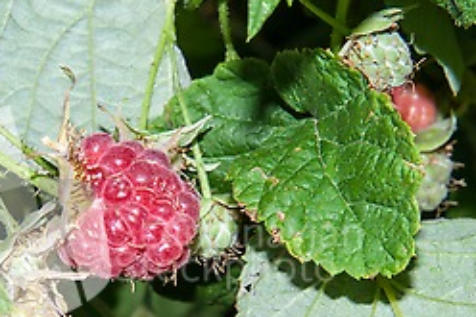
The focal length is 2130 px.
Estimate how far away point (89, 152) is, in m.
0.264
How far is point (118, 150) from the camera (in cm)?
26.5
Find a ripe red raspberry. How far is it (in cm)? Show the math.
Location: (129, 212)
Edge pixels: (108, 135), (142, 279)
Span in pixels = √((142 - 108)² + (279 - 135)²) = 148 px
Actual span ≈ 1.8 cm
Distance from the camera = focal length × actual span / span in pixels = 2130 × 1.8 / 148 = 25.9 cm
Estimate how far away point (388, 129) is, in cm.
26.0
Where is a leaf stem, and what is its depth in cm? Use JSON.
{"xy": [162, 45], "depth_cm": 27.7}
